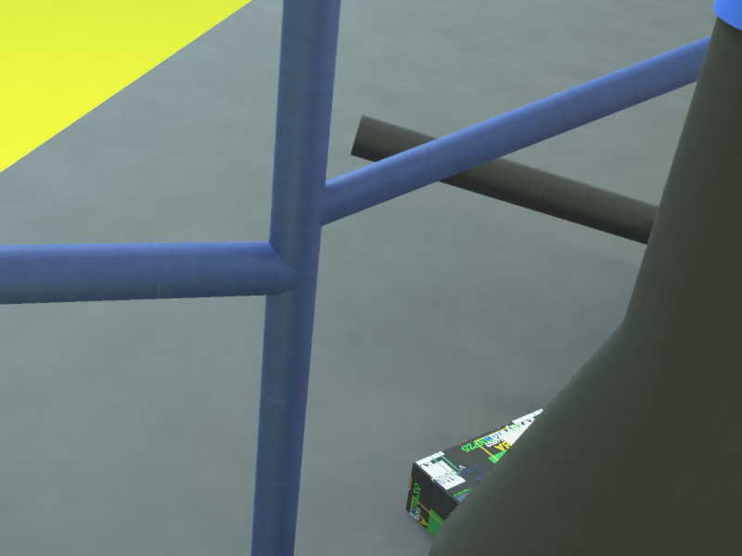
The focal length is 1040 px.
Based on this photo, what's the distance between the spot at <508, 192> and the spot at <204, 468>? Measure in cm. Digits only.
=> 20.7
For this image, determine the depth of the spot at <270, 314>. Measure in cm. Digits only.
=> 23.4
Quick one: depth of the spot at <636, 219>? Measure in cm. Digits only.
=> 53.8
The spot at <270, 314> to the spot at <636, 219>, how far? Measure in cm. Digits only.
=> 34.6
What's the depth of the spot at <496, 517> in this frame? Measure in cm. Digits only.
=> 15.8
